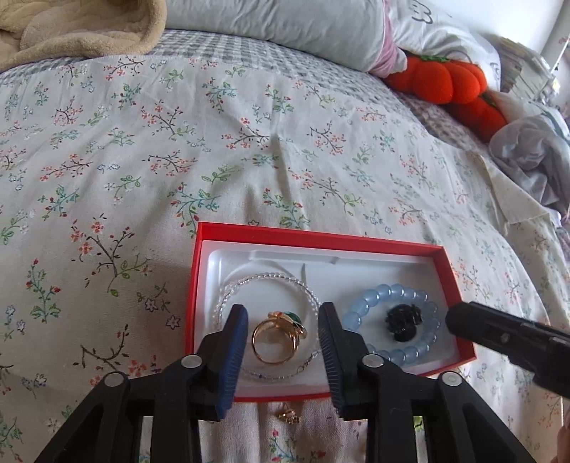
Less than 7 centimetres between the lens and point (290, 332)? Return a boolean. -> false
What depth does the camera see the red box at (322, 242) at in cm? Reply in plain English. -> Relative to the camera, the red box at (322, 242) sits at a depth of 16.1 centimetres.
How far away from the viewer does point (418, 380) sit in cm? Reply in plain English. -> The camera is separated from point (418, 380) by 6.5 centimetres.
